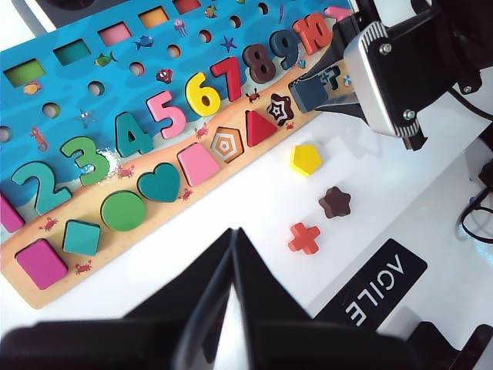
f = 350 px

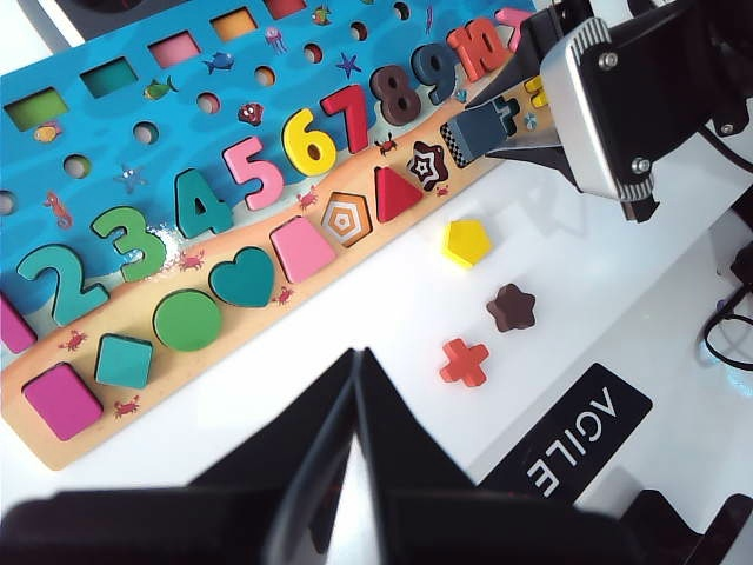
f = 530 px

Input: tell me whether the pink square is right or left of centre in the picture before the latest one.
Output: left
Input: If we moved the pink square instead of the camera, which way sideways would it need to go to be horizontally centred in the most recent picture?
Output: right
